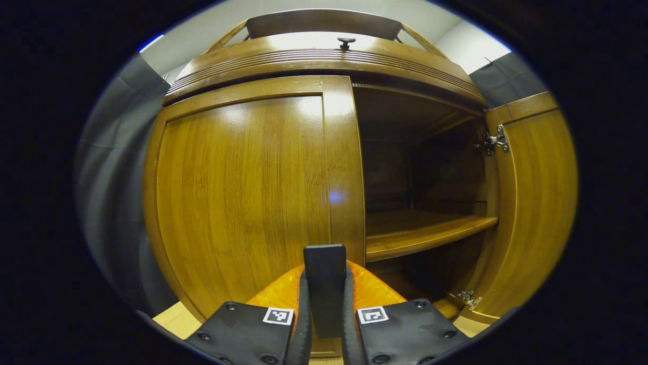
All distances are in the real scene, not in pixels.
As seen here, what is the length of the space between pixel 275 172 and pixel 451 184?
38.6 centimetres

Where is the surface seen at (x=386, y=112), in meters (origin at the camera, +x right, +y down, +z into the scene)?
(0.102, -0.130, 0.240)

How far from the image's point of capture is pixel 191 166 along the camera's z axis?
141mm

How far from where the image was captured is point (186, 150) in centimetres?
14.1

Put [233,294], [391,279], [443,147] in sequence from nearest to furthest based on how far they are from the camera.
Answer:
[233,294]
[443,147]
[391,279]

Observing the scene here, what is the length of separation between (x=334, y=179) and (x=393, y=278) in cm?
53.8

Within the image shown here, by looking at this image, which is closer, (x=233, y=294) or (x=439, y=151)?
(x=233, y=294)

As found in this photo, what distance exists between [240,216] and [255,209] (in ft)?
0.06

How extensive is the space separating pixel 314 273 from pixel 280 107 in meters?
0.17

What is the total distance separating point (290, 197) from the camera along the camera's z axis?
0.15 m

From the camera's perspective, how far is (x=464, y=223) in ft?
0.67

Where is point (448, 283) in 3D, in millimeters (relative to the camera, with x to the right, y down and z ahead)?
(326, 293, 269)

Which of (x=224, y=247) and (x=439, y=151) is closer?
(x=224, y=247)

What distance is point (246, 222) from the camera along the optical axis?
0.14 m

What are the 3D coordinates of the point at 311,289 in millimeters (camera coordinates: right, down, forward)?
(-10, 95, 106)

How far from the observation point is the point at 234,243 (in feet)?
0.46

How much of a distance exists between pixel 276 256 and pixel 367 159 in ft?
1.45

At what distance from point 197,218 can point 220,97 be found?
0.519 feet

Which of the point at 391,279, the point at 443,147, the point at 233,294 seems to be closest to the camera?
the point at 233,294

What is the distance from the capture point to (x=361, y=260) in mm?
143

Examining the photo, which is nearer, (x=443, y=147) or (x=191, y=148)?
(x=191, y=148)

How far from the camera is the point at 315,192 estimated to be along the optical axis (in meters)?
0.15

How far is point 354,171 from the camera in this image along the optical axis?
152 millimetres
